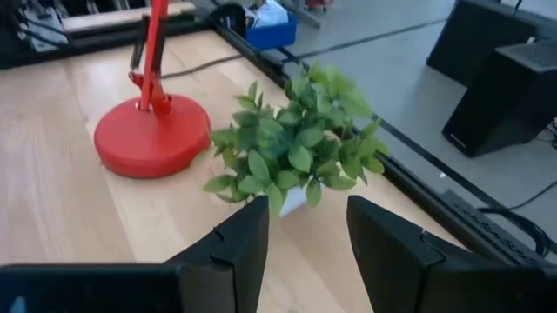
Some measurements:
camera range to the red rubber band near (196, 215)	No red rubber band in view
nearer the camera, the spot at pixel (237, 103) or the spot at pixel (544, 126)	The spot at pixel (237, 103)
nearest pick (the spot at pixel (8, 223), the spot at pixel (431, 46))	The spot at pixel (8, 223)
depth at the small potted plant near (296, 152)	208 mm
